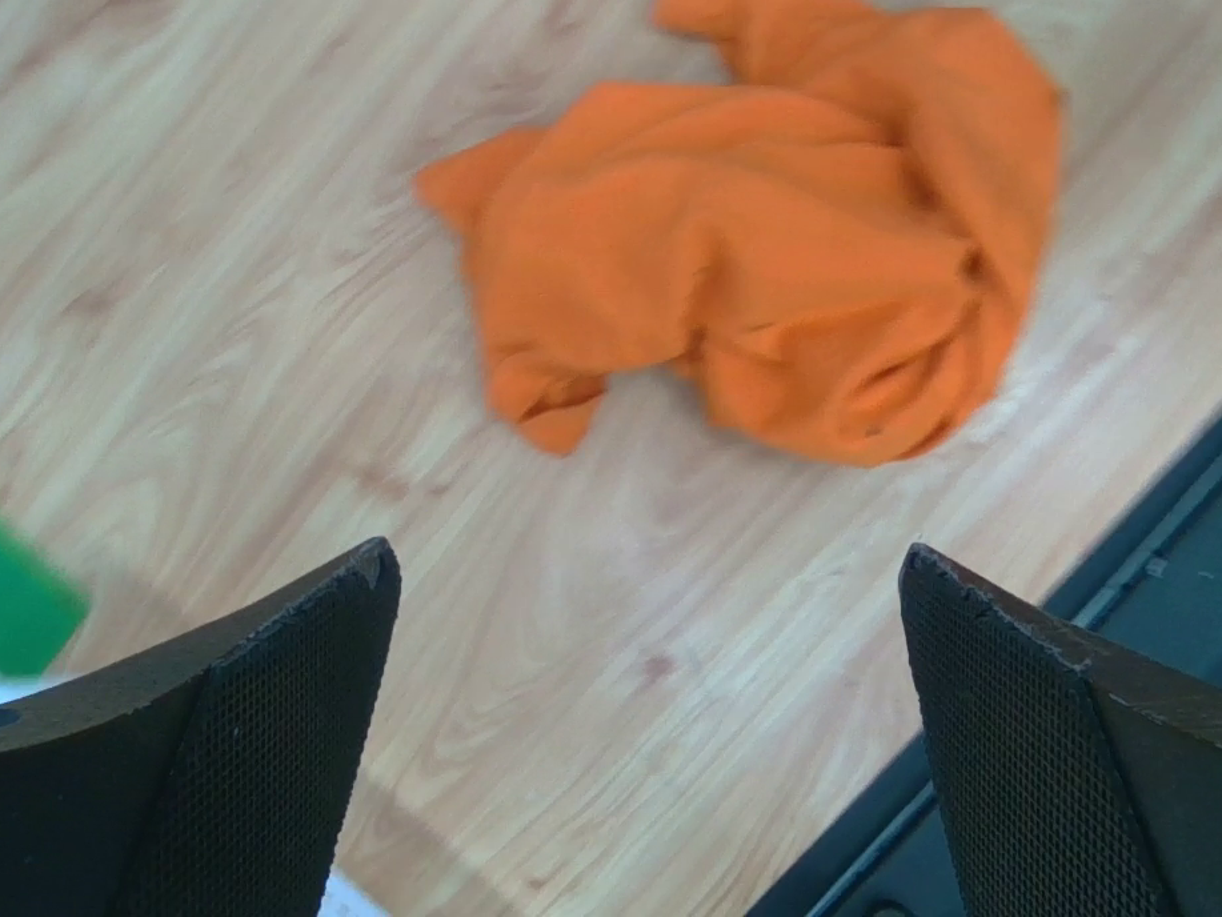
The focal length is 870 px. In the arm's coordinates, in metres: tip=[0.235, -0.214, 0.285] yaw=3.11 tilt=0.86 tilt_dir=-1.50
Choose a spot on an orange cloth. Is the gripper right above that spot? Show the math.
Orange cloth: at (772, 232)
Where the gripper would land: (712, 472)
Offset right in the image ≈ 0.025 m
Offset up in the image ≈ 0.095 m
Image right, in the arm's axes = (cos(yaw), sin(yaw)) = (cos(3.11), sin(3.11)) = (-1.000, 0.032)
Image up, in the arm's axes = (-sin(yaw), cos(yaw)) = (-0.032, -1.000)
Move = offset right × image right + offset up × image up = 0.025 × (-1.000, 0.032) + 0.095 × (-0.032, -1.000) = (-0.028, -0.094) m
New position = tip + move = (0.235, -0.214) + (-0.028, -0.094) = (0.207, -0.308) m
Length of the move = √((-0.028)² + (-0.094)²) = 0.098 m
Lined up (within 0.02 m)? 0.098 ≥ 0.02, so no
